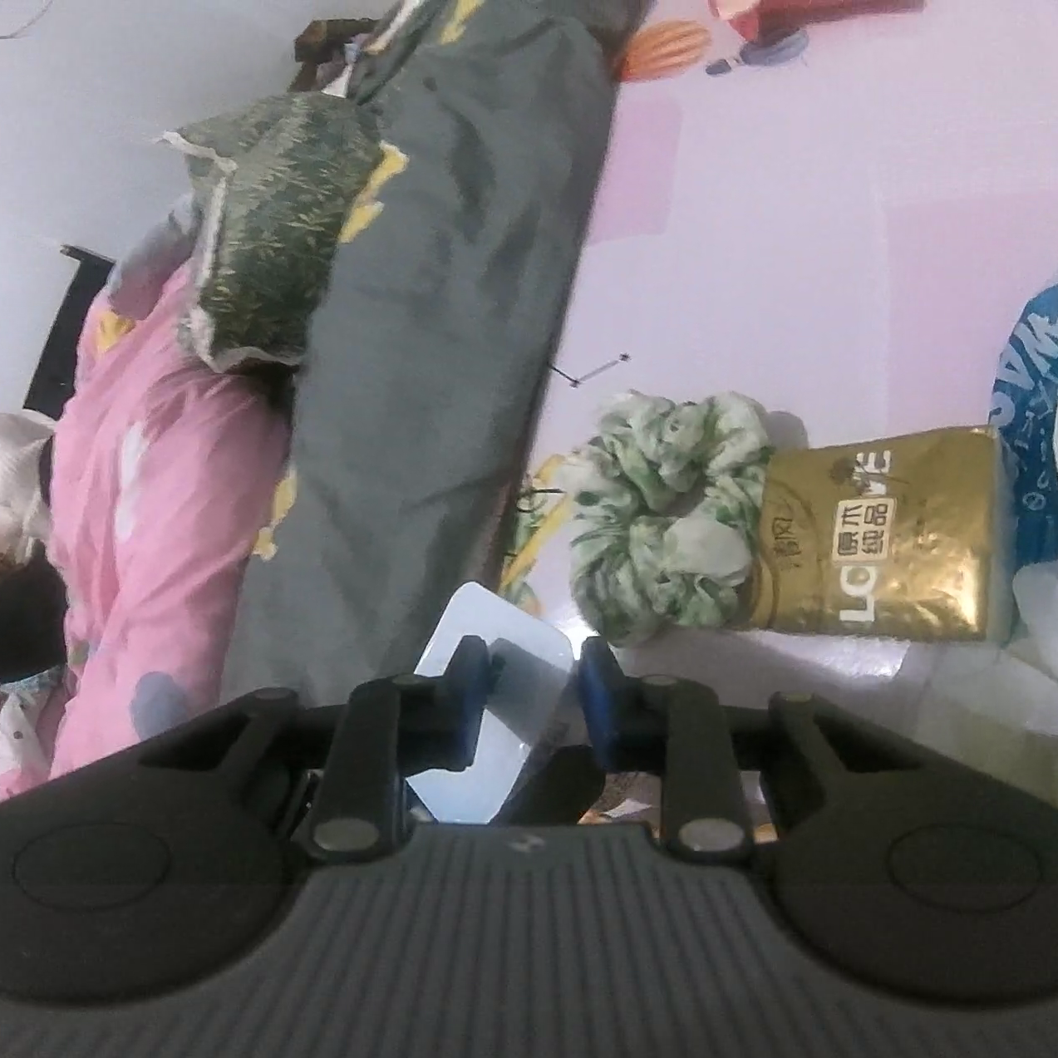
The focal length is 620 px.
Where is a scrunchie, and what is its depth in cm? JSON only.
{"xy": [646, 568], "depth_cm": 20.4}
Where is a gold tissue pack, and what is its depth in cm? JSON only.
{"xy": [886, 538], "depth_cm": 14.3}
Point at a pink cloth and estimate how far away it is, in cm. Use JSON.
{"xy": [166, 451], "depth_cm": 40.1}
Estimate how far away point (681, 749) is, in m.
0.076
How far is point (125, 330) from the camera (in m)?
0.716
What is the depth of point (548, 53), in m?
0.305
